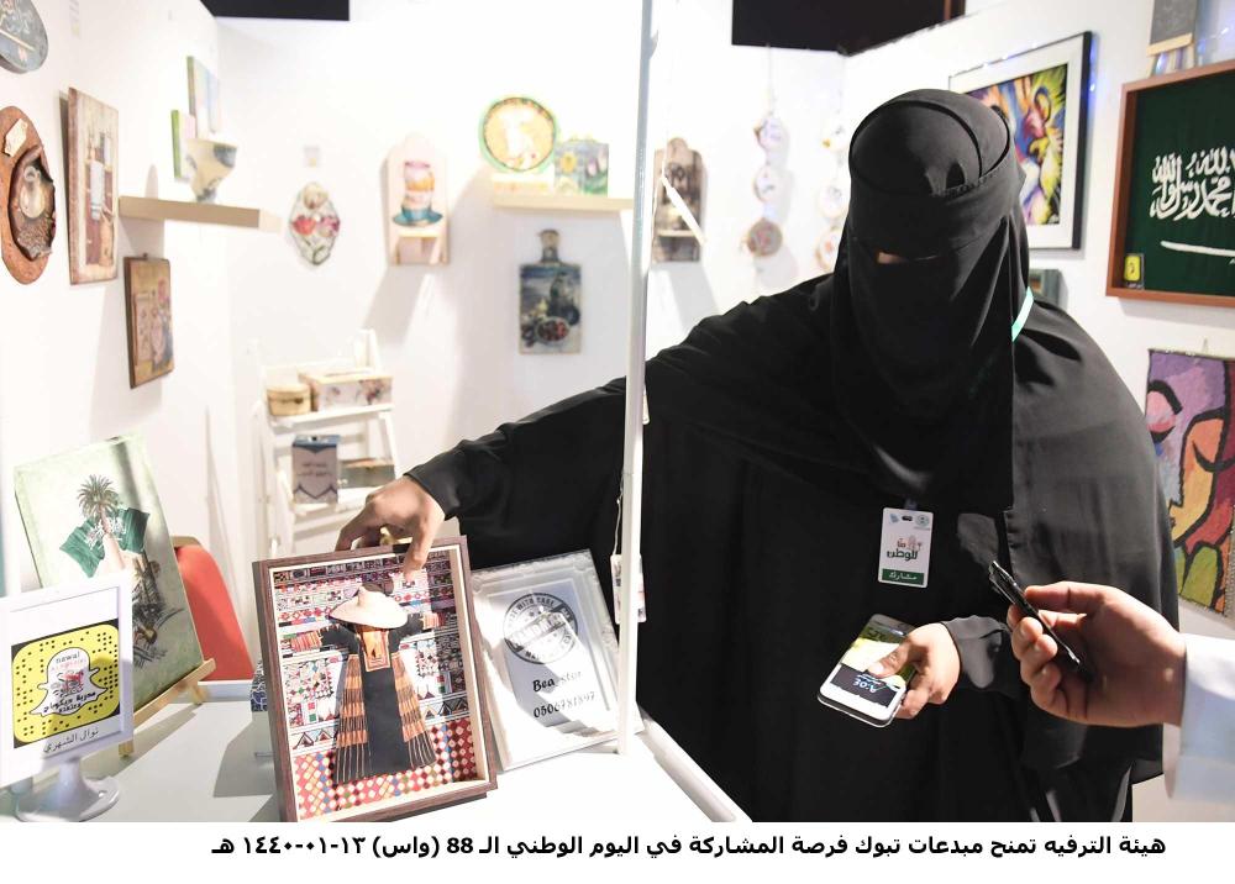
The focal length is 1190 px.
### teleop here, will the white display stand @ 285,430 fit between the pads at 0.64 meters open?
yes

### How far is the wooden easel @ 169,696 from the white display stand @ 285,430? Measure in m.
1.49 meters

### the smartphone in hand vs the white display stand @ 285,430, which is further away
the white display stand

